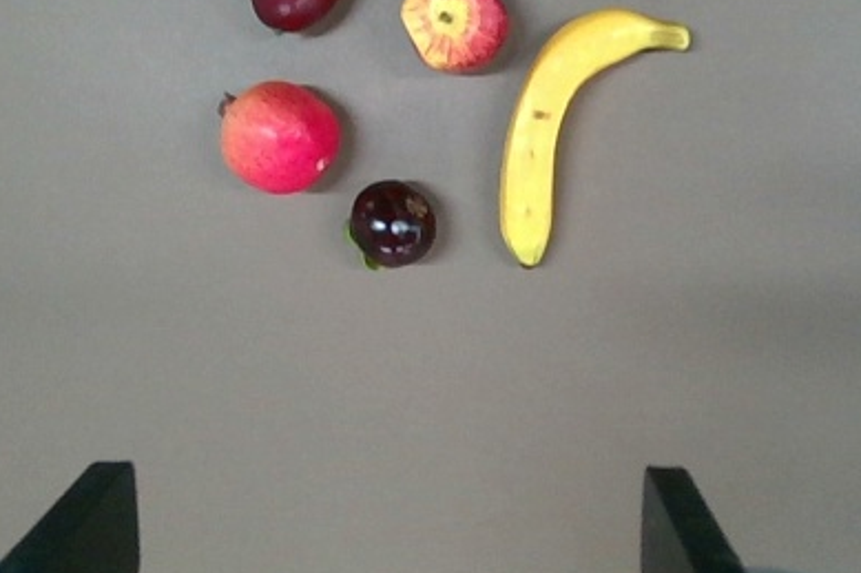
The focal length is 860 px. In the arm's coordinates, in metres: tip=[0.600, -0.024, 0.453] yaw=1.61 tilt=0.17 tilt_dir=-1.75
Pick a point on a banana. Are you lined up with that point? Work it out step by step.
Banana: at (592, 43)
Going straight down, the gripper lands at: (534, 244)
Error right in the picture ≈ 0.040 m
Error up in the picture ≈ 0.134 m
Picture right, in the arm's axes = (cos(yaw), sin(yaw)) = (cos(1.61), sin(1.61)) = (-0.039, 0.999)
Picture up, in the arm's axes = (-sin(yaw), cos(yaw)) = (-0.999, -0.039)
Move = error right * picture right + error up * picture up = 0.040 * (-0.039, 0.999) + 0.134 * (-0.999, -0.039) = (-0.135, 0.035) m
Goal = tip + move = (0.600, -0.024) + (-0.135, 0.035) = (0.465, 0.011) m
Length of the move = sqrt((-0.135)^2 + 0.035^2) = 0.139 m
Lined up (within 0.02 m)? 0.139 >= 0.02, so no
